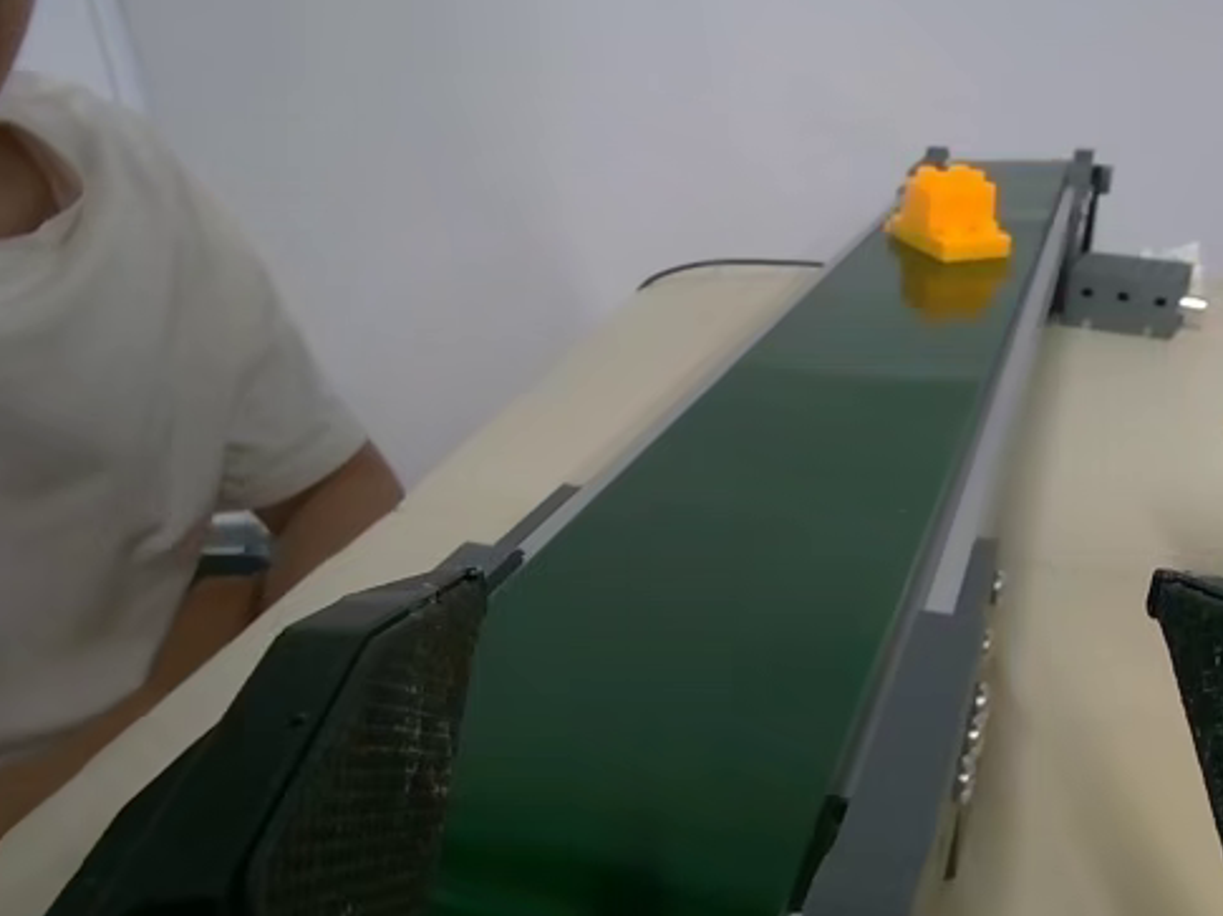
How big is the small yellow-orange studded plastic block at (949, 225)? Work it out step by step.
Actual size ≈ 4.4 cm
Edges: (949, 167), (949, 261)
Size in pixels = 261 - 167 = 94 px
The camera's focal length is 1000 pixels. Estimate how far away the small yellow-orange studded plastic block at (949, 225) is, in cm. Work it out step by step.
Depth = focal length * actual size / size in pixels = 1000 * 4.4 / 94 = 46.8 cm
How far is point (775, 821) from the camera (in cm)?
14.7
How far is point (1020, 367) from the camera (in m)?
0.312
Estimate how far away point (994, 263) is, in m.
0.440
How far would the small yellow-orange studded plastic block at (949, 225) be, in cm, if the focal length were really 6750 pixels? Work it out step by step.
Depth = focal length * actual size / size in pixels = 6750 * 4.4 / 94 = 316.0 cm
